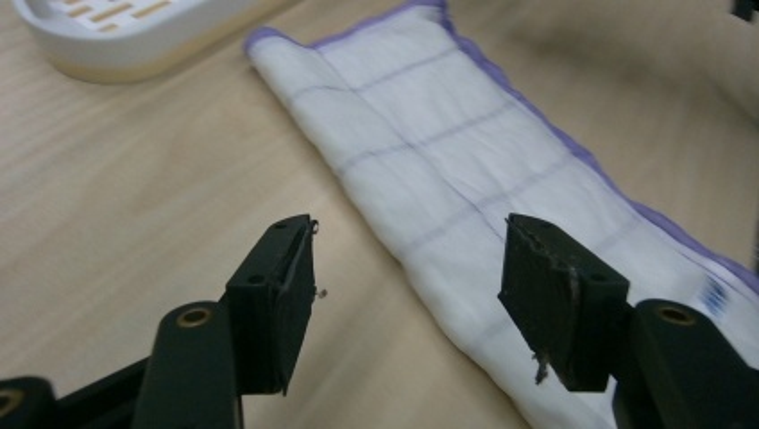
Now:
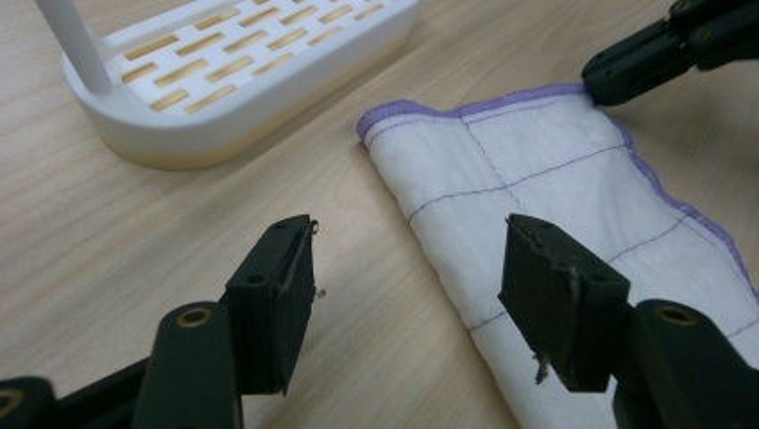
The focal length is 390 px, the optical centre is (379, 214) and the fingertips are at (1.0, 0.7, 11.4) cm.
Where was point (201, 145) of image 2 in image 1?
[125, 58]
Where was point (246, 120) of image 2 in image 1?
[160, 41]
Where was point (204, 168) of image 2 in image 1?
[133, 83]
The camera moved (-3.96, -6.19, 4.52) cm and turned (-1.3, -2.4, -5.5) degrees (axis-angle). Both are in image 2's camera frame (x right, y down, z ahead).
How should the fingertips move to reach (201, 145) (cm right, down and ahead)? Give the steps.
Match in image 1: (125, 58)
Lens distortion: small
With the camera's turn undone = (125, 58) rotated by (1.3, 2.4, 5.5) degrees = (161, 29)
Parallax in y = 29 - 145 = -116 px
Pixels from centre = 29 - 214 = -185 px
Depth = (focal length * move down - pixels from centre * move ahead) / parallax = (390 * (-6.19) - (-185) * 4.52) / (-116) = (-2414.1 - (-836.2)) / (-116) = -1577.9 / (-116) = 13.6 cm
Right of the camera = (x - centre x) * depth / focal length = (201 - 379) * 13.6 / 390 = -6.2 cm
Down from the camera = (y - centre y) * depth / focal length = (145 - 214) * 13.6 / 390 = -2.4 cm
From the fingertips = (right, down, depth) - fingertips = (-6.2, -2.4, 13.6) - (1.0, 0.7, 11.4) = (-7.2, -3.1, 2.2) cm
Would closing now pinch that exact spot? no
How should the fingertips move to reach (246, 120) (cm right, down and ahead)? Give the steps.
Match in image 1: (160, 41)
Lens distortion: small
With the camera's turn undone = (160, 41) rotated by (1.3, 2.4, 5.5) degrees = (196, 15)
Parallax in y = 15 - 120 = -105 px
Pixels from centre = 15 - 214 = -199 px
Depth = (focal length * move down - pixels from centre * move ahead) / parallax = (390 * (-6.19) - (-199) * 4.52) / (-105) = (-2414.1 - (-899.48)) / (-105) = -1514.62 / (-105) = 14.4 cm
Right of the camera = (x - centre x) * depth / focal length = (246 - 379) * 14.4 / 390 = -4.9 cm
Down from the camera = (y - centre y) * depth / focal length = (120 - 214) * 14.4 / 390 = -3.5 cm
From the fingertips = (right, down, depth) - fingertips = (-4.9, -3.5, 14.4) - (1.0, 0.7, 11.4) = (-5.9, -4.2, 3.0) cm
Would closing now pinch that exact spot? no
